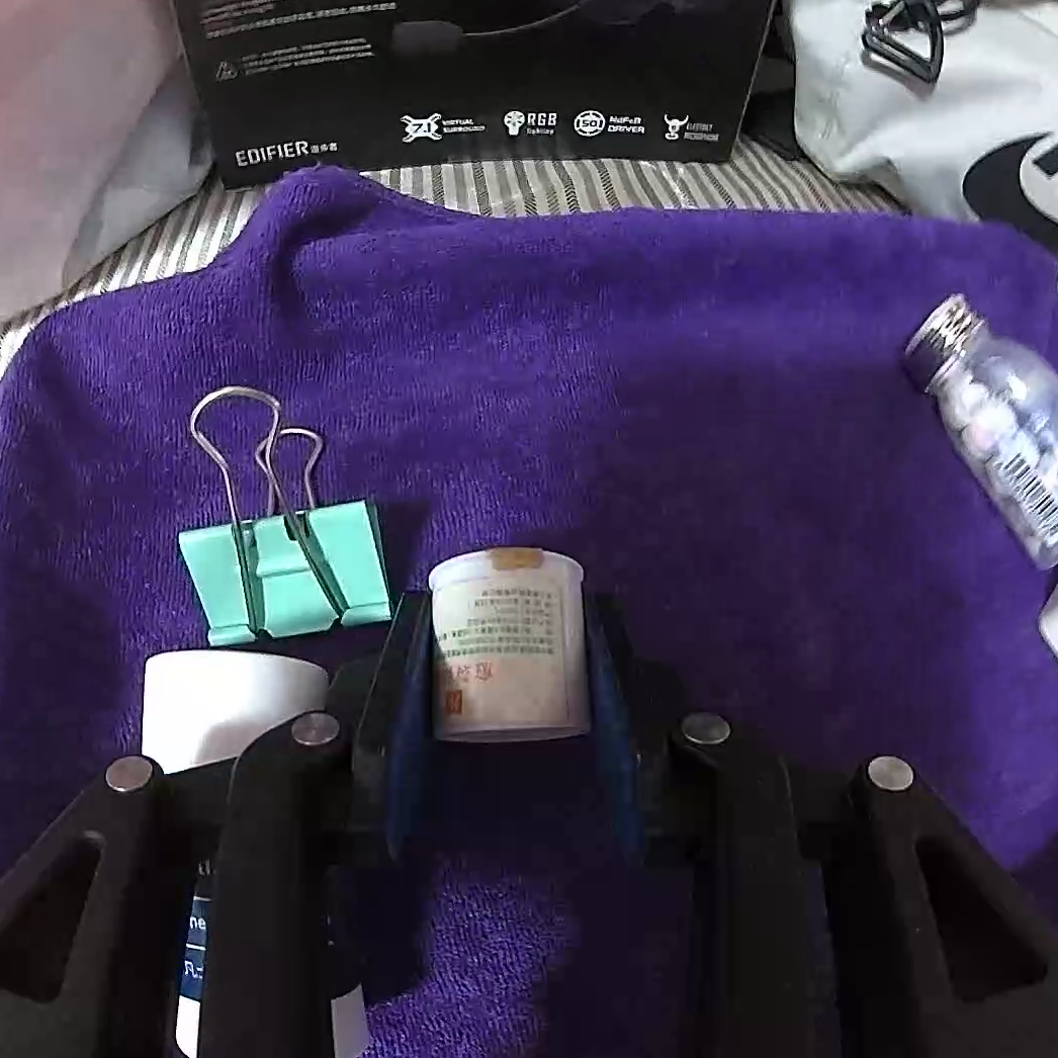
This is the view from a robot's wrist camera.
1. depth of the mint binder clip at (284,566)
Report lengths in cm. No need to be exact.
12 cm
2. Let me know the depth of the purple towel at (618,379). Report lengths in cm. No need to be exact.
16 cm
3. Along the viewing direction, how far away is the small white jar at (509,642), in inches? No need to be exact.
4 in
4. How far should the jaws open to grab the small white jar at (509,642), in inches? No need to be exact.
1 in
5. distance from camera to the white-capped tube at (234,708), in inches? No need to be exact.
3 in
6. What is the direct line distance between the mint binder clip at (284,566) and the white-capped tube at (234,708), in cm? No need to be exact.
4 cm
